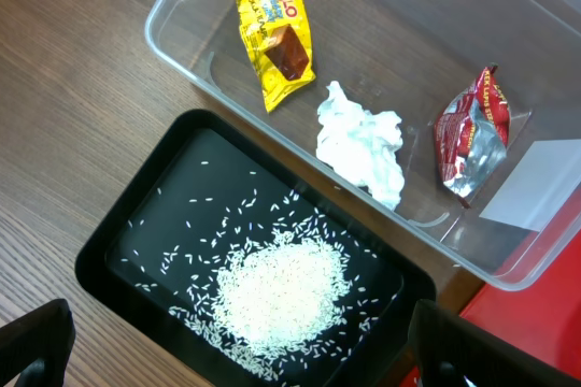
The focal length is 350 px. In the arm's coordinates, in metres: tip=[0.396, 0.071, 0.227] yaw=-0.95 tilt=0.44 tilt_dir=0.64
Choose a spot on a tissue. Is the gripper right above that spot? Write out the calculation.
Tissue: pixel (359, 135)
Going straight down, the gripper lands at: (246, 226)
Error right in the image ≈ 0.096 m
Error up in the image ≈ 0.081 m
Image right, in the arm's axes = (cos(yaw), sin(yaw)) = (cos(-0.95), sin(-0.95)) = (0.582, -0.813)
Image up, in the arm's axes = (-sin(yaw), cos(yaw)) = (0.813, 0.582)
Move = error right × image right + error up × image up = 0.096 × (0.582, -0.813) + 0.081 × (0.813, 0.582) = (0.122, -0.031) m
Target = tip + move = (0.396, 0.071) + (0.122, -0.031) = (0.518, 0.040) m
Distance to move = √(0.122² + (-0.031)²) = 0.126 m
Lined up (within 0.02 m)? 0.126 ≥ 0.02, so no
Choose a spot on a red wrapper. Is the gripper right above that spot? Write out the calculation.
Red wrapper: pixel (472, 124)
Going straight down, the gripper lands at: (246, 226)
Error right in the image ≈ 0.182 m
Error up in the image ≈ 0.089 m
Image right, in the arm's axes = (cos(yaw), sin(yaw)) = (cos(-0.95), sin(-0.95)) = (0.582, -0.813)
Image up, in the arm's axes = (-sin(yaw), cos(yaw)) = (0.813, 0.582)
Move = error right × image right + error up × image up = 0.182 × (0.582, -0.813) + 0.089 × (0.813, 0.582) = (0.178, -0.096) m
Target = tip + move = (0.396, 0.071) + (0.178, -0.096) = (0.574, -0.025) m
Distance to move = √(0.178² + (-0.096)²) = 0.202 m
Lined up (within 0.02 m)? 0.202 ≥ 0.02, so no
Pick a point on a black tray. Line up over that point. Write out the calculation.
Black tray: pixel (140, 232)
Going straight down, the gripper lands at: (246, 226)
Error right in the image ≈ -0.101 m
Error up in the image ≈ -0.008 m
Image right, in the arm's axes = (cos(yaw), sin(yaw)) = (cos(-0.95), sin(-0.95)) = (0.582, -0.813)
Image up, in the arm's axes = (-sin(yaw), cos(yaw)) = (0.813, 0.582)
Move = error right × image right + error up × image up = -0.101 × (0.582, -0.813) + (-0.008) × (0.813, 0.582) = (-0.065, 0.077) m
Target = tip + move = (0.396, 0.071) + (-0.065, 0.077) = (0.331, 0.148) m
Distance to move = √((-0.065)² + 0.077²) = 0.101 m
Lined up already (within 0.02 m)? 0.101 ≥ 0.02, so no
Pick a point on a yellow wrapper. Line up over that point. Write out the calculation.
Yellow wrapper: pixel (271, 17)
Going straight down, the gripper lands at: (246, 226)
Error right in the image ≈ 0.019 m
Error up in the image ≈ 0.169 m
Image right, in the arm's axes = (cos(yaw), sin(yaw)) = (cos(-0.95), sin(-0.95)) = (0.582, -0.813)
Image up, in the arm's axes = (-sin(yaw), cos(yaw)) = (0.813, 0.582)
Move = error right × image right + error up × image up = 0.019 × (0.582, -0.813) + 0.169 × (0.813, 0.582) = (0.148, 0.083) m
Target = tip + move = (0.396, 0.071) + (0.148, 0.083) = (0.544, 0.154) m
Distance to move = √(0.148² + 0.083²) = 0.170 m
Lined up already (within 0.02 m)? 0.170 ≥ 0.02, so no
